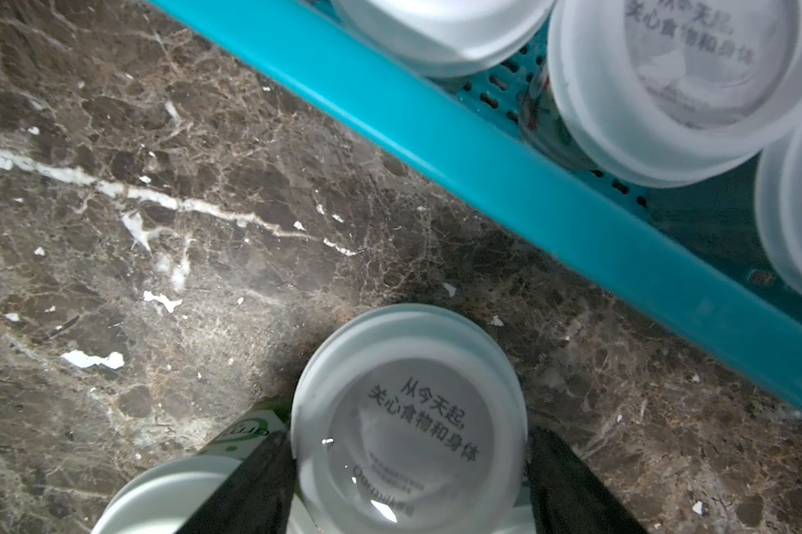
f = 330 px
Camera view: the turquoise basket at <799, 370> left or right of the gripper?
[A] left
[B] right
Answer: B
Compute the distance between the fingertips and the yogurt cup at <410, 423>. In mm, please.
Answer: 5 mm
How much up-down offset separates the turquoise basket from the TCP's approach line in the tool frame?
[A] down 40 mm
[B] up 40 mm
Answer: B
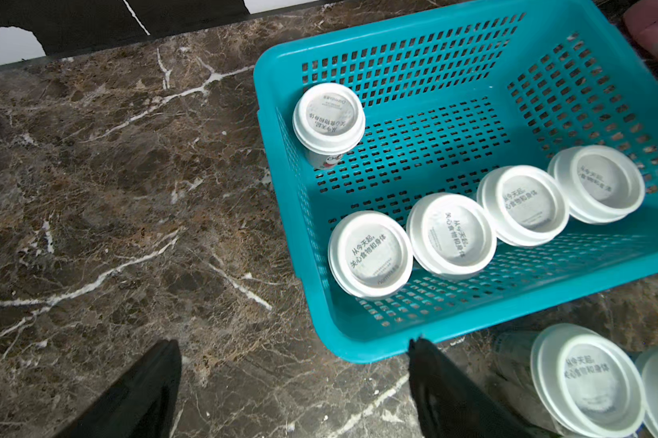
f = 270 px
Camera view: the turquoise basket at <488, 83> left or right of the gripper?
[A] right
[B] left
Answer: A
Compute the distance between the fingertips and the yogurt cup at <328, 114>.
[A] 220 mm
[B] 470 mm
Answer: A
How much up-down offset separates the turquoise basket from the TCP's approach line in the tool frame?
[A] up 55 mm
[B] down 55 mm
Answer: A
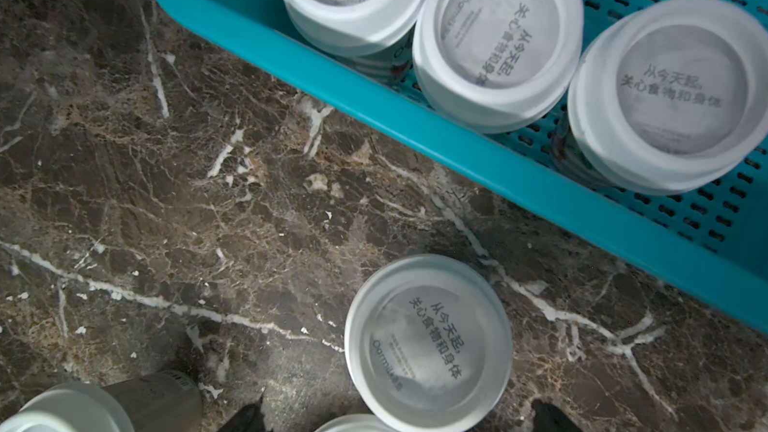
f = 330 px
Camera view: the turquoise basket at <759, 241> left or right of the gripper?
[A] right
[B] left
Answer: A
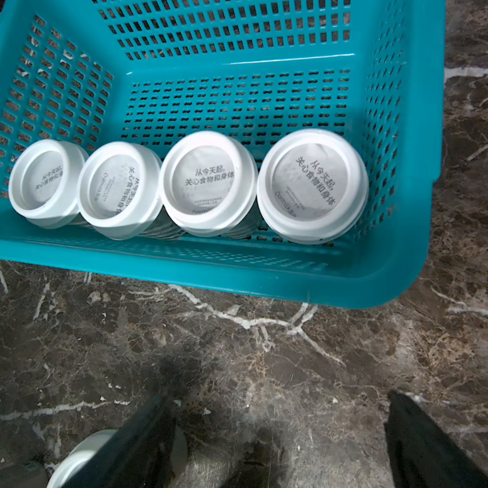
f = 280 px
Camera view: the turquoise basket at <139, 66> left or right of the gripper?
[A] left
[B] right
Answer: A
